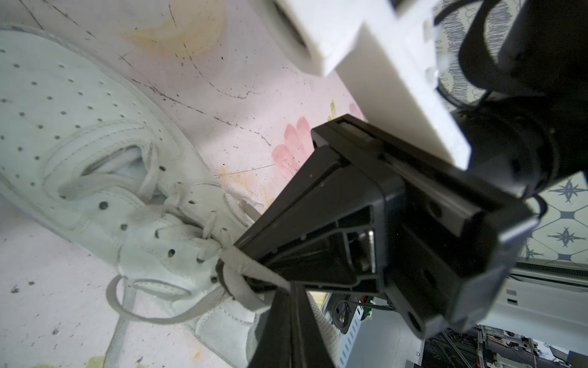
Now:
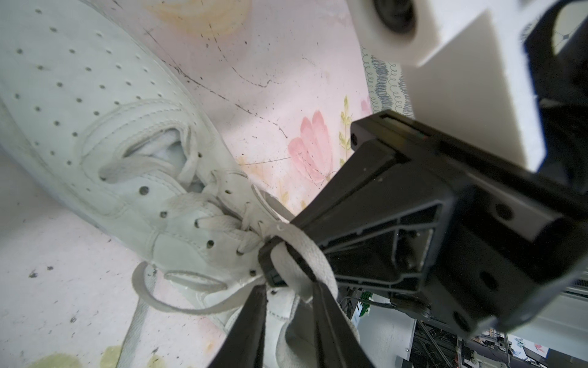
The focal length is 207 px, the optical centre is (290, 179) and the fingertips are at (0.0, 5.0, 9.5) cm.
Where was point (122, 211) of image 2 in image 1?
[86, 226]
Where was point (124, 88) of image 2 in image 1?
[85, 112]
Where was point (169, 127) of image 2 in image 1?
[130, 145]
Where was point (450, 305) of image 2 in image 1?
[404, 305]
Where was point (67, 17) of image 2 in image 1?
[29, 53]
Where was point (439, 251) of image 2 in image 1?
[388, 251]
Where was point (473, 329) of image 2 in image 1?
[424, 329]
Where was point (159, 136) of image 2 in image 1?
[120, 154]
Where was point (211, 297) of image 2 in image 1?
[178, 305]
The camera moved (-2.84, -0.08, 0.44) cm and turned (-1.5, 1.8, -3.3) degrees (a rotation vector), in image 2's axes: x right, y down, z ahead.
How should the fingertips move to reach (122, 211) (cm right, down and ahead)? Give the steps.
Same point in image 1: (86, 226)
Lens distortion: small
With the camera's turn undone = (86, 226) rotated by (1.5, -1.8, 3.3) degrees = (72, 209)
Parallax in x = 72 - 122 = -50 px
Pixels from centre = 72 - 290 = -218 px
Depth = (focal length · move right - pixels from centre · move ahead) / parallax = (207 · (-2.84) - (-218) · 0.44) / (-50) = (-587.88 - (-95.92)) / (-50) = -491.96 / (-50) = 9.8 cm
Right of the camera = (x - centre x) · depth / focal length = (122 - 290) · 9.8 / 207 = -8.0 cm
Down from the camera = (y - centre y) · depth / focal length = (211 - 179) · 9.8 / 207 = 1.5 cm
Offset = (right, down, depth) - fingertips = (-8.0, 1.5, 9.8) - (0.0, 5.0, 9.5) = (-8.0, -3.5, 0.3) cm
Would the fingertips close on that exact spot? no
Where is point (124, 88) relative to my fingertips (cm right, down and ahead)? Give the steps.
Same point in image 1: (85, 112)
Lens distortion: small
With the camera's turn undone = (85, 112) rotated by (1.5, -1.8, 3.3) degrees = (74, 91)
Parallax in x = 74 - 124 = -50 px
Pixels from centre = 74 - 290 = -216 px
Depth = (focal length · move right - pixels from centre · move ahead) / parallax = (207 · (-2.84) - (-216) · 0.44) / (-50) = (-587.88 - (-95.04)) / (-50) = -492.84 / (-50) = 9.9 cm
Right of the camera ≈ -7.9 cm
Down from the camera ≈ -4.0 cm
Offset = (right, down, depth) - fingertips = (-7.9, -4.0, 9.9) - (0.0, 5.0, 9.5) = (-7.9, -9.0, 0.4) cm
Would the fingertips close on that exact spot? no
